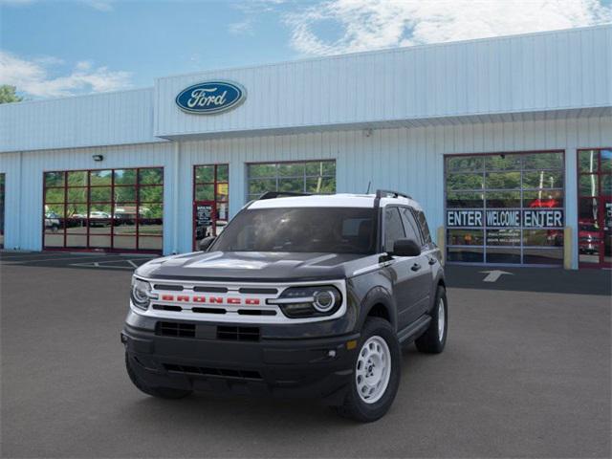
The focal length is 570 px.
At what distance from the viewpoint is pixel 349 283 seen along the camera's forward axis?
4.14 m

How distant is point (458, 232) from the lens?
63.3ft

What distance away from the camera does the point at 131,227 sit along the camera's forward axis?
24578 millimetres

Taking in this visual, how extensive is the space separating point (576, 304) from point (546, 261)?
27.1 ft

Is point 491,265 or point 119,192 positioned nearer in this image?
point 491,265

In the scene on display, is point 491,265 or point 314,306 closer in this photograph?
point 314,306

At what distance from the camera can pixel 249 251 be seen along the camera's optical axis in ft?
17.2

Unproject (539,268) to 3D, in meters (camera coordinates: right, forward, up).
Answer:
(7.40, 18.00, -1.23)

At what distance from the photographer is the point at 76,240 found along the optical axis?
2609 centimetres

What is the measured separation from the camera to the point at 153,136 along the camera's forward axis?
2342 centimetres

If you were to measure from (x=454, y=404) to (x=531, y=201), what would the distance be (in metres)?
15.3

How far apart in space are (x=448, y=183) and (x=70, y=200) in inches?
679

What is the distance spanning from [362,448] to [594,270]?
1582 cm

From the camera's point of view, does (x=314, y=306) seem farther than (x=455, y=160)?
No

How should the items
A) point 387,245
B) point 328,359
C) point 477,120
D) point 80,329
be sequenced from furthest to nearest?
point 477,120, point 80,329, point 387,245, point 328,359

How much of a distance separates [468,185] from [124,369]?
50.5 feet

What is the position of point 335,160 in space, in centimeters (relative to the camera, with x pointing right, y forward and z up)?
(106, 2077, 253)

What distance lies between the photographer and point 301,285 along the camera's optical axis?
157 inches

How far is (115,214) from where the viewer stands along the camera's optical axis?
25.2 metres

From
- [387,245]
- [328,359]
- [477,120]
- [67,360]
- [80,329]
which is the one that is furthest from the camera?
[477,120]

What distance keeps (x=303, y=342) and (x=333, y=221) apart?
5.55 ft

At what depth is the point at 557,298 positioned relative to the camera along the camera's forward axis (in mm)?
11297

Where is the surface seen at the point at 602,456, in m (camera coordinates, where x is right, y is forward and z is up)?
(1.97, 3.78, -1.51)
